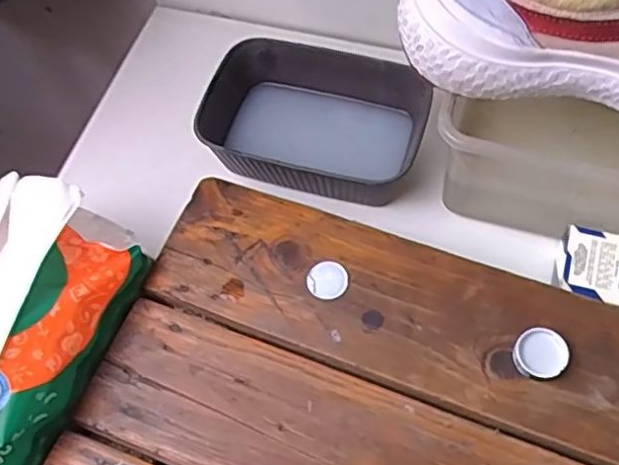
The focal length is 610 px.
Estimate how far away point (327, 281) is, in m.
0.400
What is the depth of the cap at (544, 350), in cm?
36.7
